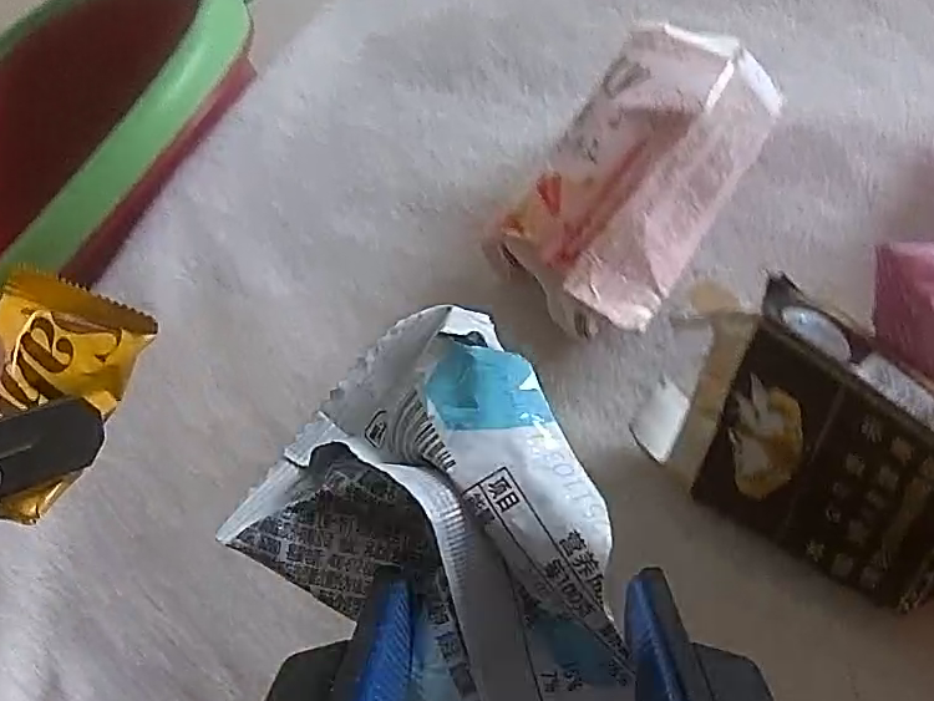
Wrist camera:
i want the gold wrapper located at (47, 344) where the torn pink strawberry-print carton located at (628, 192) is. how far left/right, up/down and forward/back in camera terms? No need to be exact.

right 15 centimeters, up 4 centimeters, forward 2 centimeters

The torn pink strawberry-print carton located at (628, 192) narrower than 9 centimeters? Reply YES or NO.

YES

